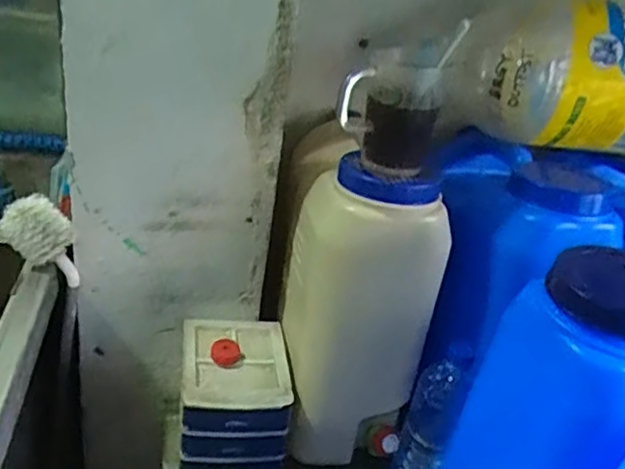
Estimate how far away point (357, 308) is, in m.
0.778
